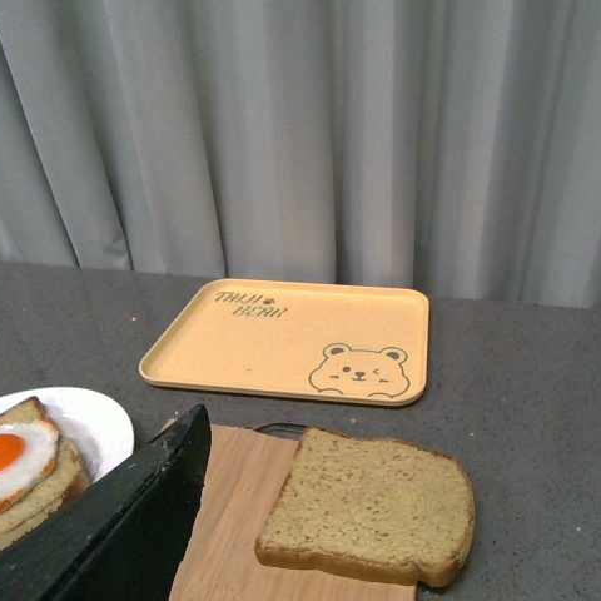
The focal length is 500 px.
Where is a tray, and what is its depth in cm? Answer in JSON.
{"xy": [333, 343], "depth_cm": 59.1}
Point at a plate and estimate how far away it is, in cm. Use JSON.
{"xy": [89, 416], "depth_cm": 45.3}
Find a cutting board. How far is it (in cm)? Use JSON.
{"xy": [251, 462], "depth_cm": 40.6}
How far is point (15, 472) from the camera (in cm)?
34.1
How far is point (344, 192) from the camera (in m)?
0.662
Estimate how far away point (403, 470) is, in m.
0.402
